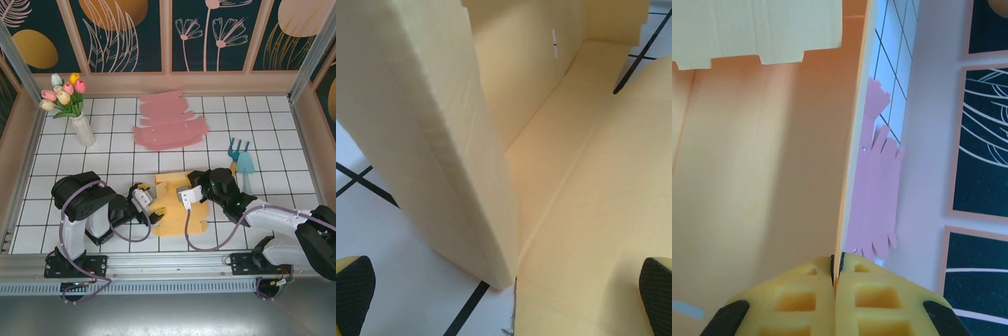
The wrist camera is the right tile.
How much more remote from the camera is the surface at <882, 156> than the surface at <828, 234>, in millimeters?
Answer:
347
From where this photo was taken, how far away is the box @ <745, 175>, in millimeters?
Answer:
136
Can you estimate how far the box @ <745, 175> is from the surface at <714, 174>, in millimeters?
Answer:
16
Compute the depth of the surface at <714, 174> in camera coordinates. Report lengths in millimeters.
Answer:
138
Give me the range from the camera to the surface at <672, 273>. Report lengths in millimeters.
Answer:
134
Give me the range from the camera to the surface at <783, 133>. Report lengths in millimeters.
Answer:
137
